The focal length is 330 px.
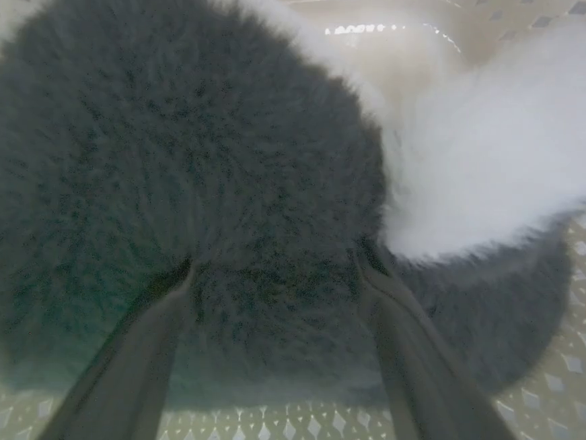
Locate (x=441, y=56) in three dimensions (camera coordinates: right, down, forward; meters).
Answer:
(0.075, -0.083, 0.166)

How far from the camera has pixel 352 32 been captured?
0.537 ft

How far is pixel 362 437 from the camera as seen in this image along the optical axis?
145 millimetres

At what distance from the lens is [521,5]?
12.9 cm

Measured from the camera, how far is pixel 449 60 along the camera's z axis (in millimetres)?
165

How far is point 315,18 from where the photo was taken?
16.0 centimetres

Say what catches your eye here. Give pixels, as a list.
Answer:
- plush toy [158,133]

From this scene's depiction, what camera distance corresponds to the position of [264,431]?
0.510 feet

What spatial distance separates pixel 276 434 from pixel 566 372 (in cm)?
12.5

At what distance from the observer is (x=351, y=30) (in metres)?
0.163

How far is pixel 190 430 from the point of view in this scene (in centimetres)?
15.8

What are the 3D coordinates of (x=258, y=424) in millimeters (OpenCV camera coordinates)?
(-17, 99, 158)
